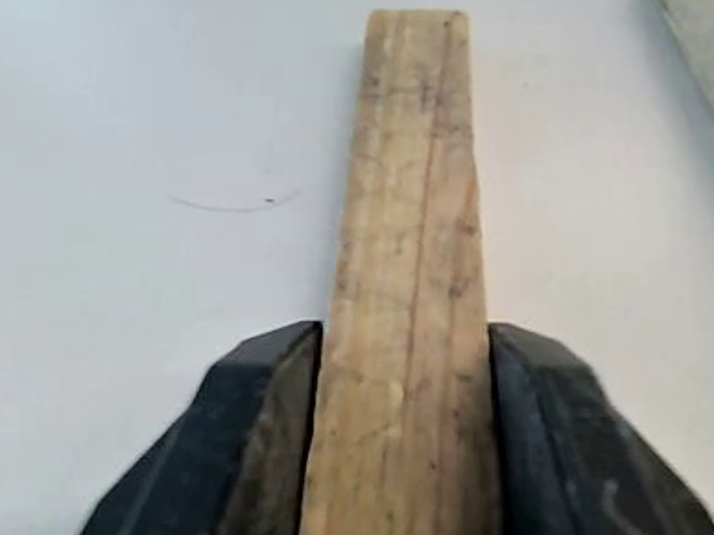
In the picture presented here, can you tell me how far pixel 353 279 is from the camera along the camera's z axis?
0.335 feet

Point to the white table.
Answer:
[59, 76]

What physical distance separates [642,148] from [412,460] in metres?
0.102

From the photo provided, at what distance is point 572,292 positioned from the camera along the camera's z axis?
0.380 feet

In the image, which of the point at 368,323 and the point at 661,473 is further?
the point at 368,323

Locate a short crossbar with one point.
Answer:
(410,224)

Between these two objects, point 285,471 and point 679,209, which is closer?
point 285,471

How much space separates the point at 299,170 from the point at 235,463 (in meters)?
0.092

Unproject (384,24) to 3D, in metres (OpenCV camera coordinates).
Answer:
(0.007, -0.062, 0.144)

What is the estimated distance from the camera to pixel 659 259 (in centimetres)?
11.7

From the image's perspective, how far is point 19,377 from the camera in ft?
0.365

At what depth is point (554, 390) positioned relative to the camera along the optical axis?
0.067 meters

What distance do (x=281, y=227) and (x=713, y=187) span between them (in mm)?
102

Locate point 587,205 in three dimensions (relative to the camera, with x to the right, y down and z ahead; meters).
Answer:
(0.054, -0.014, 0.128)

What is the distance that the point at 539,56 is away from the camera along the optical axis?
0.159m

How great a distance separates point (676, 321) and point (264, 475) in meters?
0.086

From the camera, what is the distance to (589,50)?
0.160m

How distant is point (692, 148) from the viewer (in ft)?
0.446

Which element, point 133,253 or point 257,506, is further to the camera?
point 133,253
